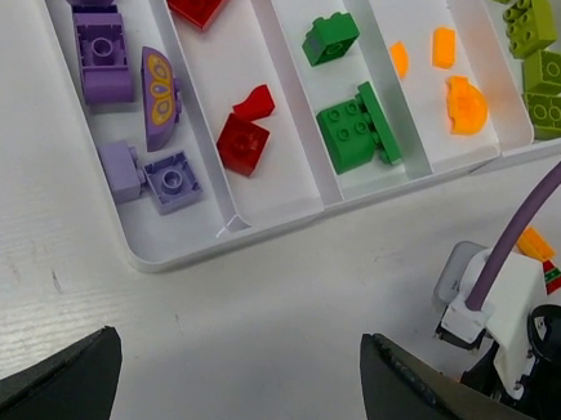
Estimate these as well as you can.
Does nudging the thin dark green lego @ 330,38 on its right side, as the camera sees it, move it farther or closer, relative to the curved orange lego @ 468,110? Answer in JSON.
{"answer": "farther"}
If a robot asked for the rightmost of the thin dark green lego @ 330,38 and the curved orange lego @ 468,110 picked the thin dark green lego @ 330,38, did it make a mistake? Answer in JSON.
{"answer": "yes"}
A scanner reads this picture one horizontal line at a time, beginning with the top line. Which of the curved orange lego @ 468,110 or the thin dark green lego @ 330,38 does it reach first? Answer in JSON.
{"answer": "the thin dark green lego"}
